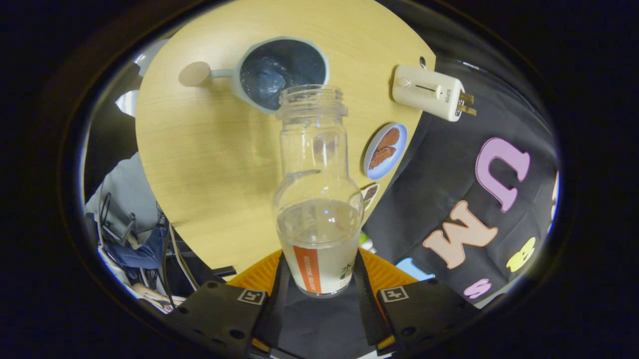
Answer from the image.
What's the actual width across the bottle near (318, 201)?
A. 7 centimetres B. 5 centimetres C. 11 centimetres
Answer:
B
